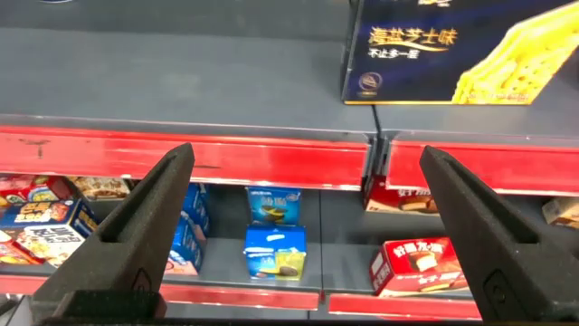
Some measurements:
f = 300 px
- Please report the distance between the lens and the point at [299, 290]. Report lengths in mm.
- 556 millimetres
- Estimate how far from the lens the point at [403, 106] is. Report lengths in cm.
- 24.2 centimetres
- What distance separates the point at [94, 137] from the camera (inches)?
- 9.0 inches
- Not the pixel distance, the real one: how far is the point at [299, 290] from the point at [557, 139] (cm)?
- 46.1 centimetres
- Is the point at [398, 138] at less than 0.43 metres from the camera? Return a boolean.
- true
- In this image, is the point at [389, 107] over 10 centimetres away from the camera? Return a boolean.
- true
